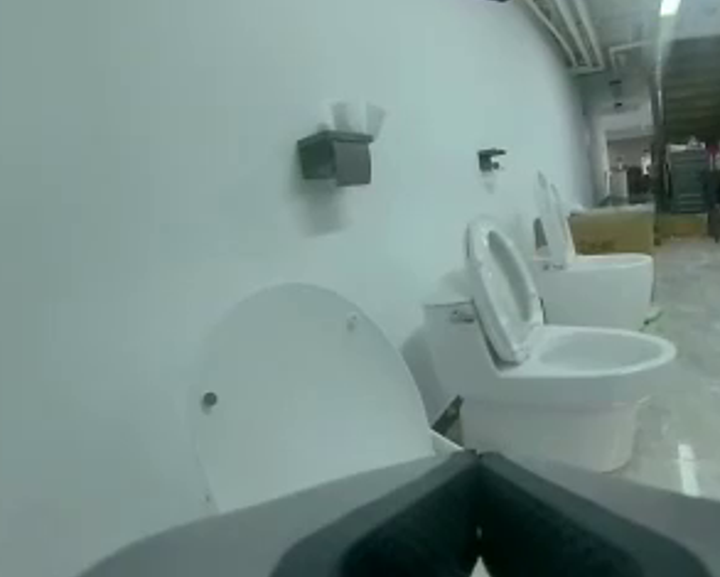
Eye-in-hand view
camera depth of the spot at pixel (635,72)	328.2 cm.
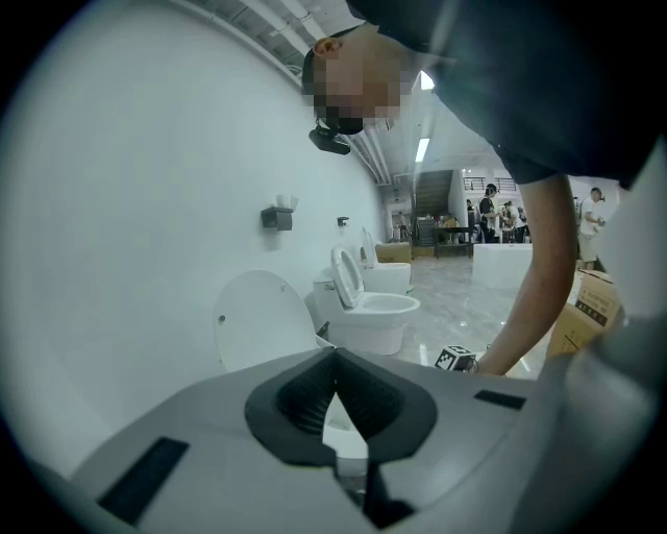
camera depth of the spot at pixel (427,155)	278.2 cm.
